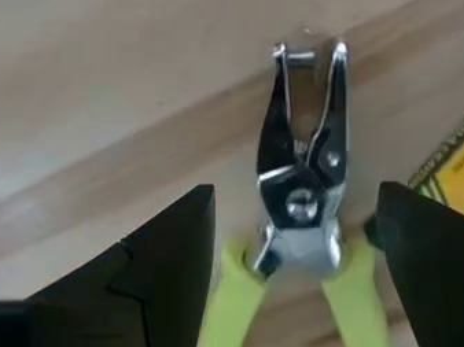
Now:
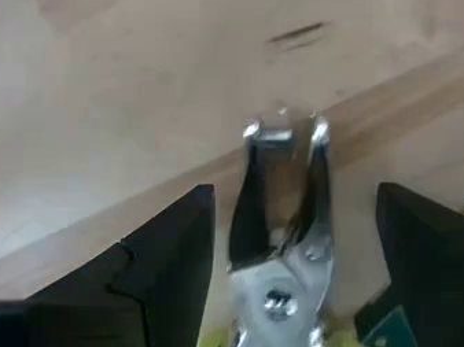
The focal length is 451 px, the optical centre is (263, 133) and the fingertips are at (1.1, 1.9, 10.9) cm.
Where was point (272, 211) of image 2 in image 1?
[295, 125]
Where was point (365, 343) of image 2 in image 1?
[375, 244]
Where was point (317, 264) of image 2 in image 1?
[336, 170]
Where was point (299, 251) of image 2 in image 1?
[320, 159]
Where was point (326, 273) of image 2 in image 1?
[342, 179]
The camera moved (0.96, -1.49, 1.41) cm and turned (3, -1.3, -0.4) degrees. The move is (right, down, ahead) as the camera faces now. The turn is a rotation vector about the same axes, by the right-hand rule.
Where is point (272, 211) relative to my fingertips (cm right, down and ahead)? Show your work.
Same point in image 1: (295, 125)
Lens distortion: small
With the camera's turn undone = (295, 125) rotated by (-3, 1.3, 0.4) degrees = (305, 149)
Parallax in y = 149 - 211 = -62 px
Pixels from centre = 149 - 133 = 16 px
Depth = (focal length * move down - pixels from centre * move ahead) / parallax = (451 * (-1.49) - 16 * 1.41) / (-62) = (-671.99 - 22.56) / (-62) = -694.55 / (-62) = 11.2 cm
Right of the camera = (x - centre x) * depth / focal length = (272 - 263) * 11.2 / 451 = 0.2 cm
Down from the camera = (y - centre y) * depth / focal length = (211 - 133) * 11.2 / 451 = 1.9 cm
Offset = (right, down, depth) - fingertips = (0.2, 1.9, 11.2) - (1.1, 1.9, 10.9) = (-0.9, 0.0, 0.3) cm
Between the fingers? yes
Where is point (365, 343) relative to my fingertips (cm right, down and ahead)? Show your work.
Same point in image 1: (375, 244)
Lens distortion: small
With the camera's turn undone = (375, 244) rotated by (-3, 1.3, 0.4) degrees = (387, 271)
Parallax in y = 271 - 343 = -72 px
Pixels from centre = 271 - 133 = 138 px
Depth = (focal length * move down - pixels from centre * move ahead) / parallax = (451 * (-1.49) - 138 * 1.41) / (-72) = (-671.99 - 194.58) / (-72) = -866.57 / (-72) = 12.0 cm
Right of the camera = (x - centre x) * depth / focal length = (365 - 263) * 12.0 / 451 = 2.7 cm
Down from the camera = (y - centre y) * depth / focal length = (343 - 133) * 12.0 / 451 = 5.6 cm
Offset = (right, down, depth) - fingertips = (2.7, 5.6, 12.0) - (1.1, 1.9, 10.9) = (1.6, 3.7, 1.1) cm
Between the fingers? no
